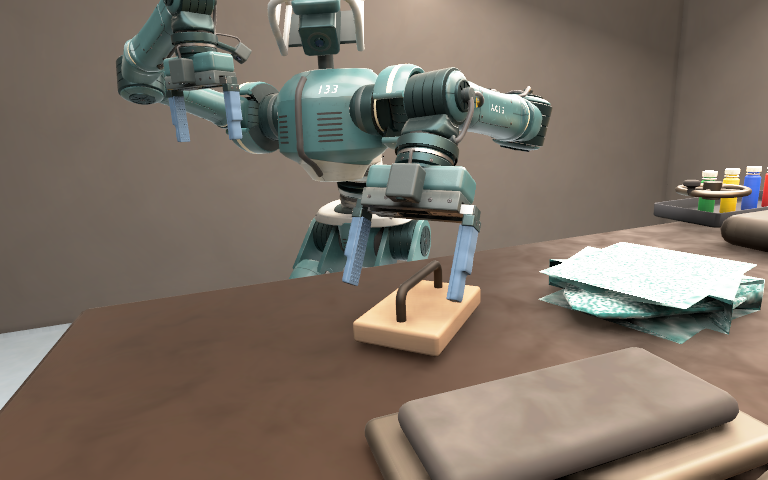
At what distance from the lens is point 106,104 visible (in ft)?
8.012

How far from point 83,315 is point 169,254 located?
229.4 cm

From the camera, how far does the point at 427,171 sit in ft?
1.546

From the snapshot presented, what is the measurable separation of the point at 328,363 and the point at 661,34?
13.301 ft

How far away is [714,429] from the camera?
0.287 metres

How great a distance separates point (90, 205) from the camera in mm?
2519

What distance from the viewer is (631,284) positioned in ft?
1.602

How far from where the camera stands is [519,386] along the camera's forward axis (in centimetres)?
30.8

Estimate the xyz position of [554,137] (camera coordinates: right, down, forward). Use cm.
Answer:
(124.1, -74.6, 335.2)

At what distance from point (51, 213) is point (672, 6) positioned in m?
4.352

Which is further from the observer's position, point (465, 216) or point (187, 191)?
point (187, 191)

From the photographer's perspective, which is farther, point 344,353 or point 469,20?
point 469,20

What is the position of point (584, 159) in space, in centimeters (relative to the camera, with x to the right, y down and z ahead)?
(151.4, -60.8, 347.6)

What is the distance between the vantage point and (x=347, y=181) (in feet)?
4.012

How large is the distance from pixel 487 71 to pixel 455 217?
288.5 centimetres

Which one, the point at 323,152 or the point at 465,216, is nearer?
the point at 465,216

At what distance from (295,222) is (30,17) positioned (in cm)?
166.2

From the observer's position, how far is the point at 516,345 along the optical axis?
0.444 meters

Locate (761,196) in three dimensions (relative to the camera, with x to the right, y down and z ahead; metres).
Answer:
(0.841, -0.097, 1.026)

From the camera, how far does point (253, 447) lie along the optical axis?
32.0 centimetres

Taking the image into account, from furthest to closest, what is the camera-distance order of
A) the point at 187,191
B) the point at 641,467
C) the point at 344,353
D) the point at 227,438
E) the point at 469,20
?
the point at 469,20, the point at 187,191, the point at 344,353, the point at 227,438, the point at 641,467

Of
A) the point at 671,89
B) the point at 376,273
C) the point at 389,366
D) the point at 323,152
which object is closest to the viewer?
the point at 389,366

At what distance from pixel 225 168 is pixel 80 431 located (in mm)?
2512
